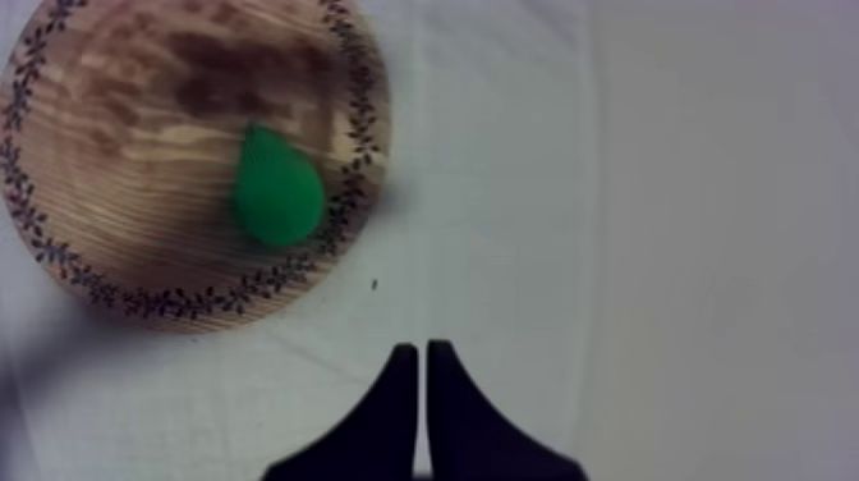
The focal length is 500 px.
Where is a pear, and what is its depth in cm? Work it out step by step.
Position in the image: (275, 192)
Endpoints: (268, 244), (290, 144)
Span in the image = √((290 - 268)² + (244 - 144)²) = 102 px
True span ≈ 6.6 cm
Depth = focal length · true span / span in the image = 500 · 6.6 / 102 = 32.4 cm
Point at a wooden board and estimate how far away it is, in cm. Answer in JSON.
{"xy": [114, 127], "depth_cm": 28.3}
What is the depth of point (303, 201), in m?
0.303
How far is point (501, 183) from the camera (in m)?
0.430
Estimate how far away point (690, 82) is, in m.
0.406
